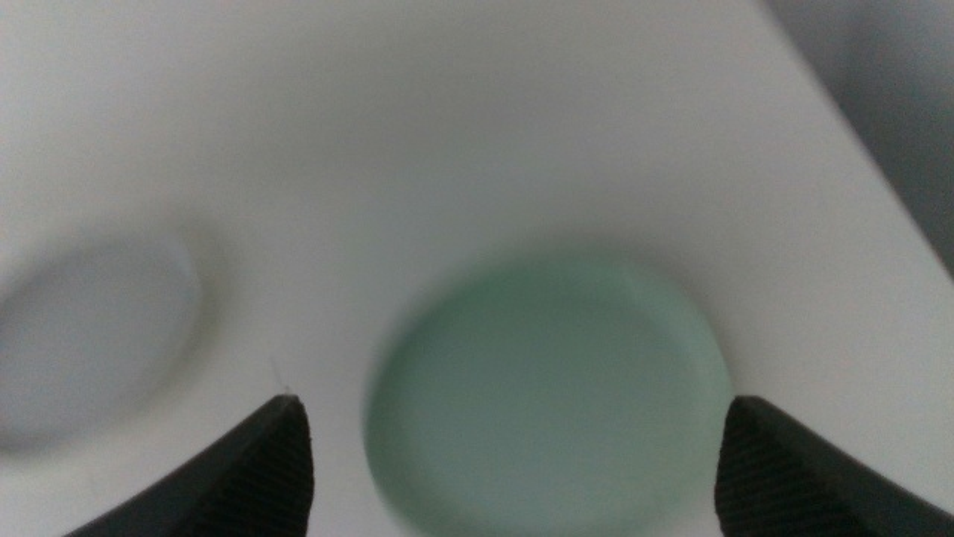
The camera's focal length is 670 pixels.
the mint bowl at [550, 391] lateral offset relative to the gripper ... 3.4 centimeters to the right
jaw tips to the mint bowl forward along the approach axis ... 21.6 centimeters
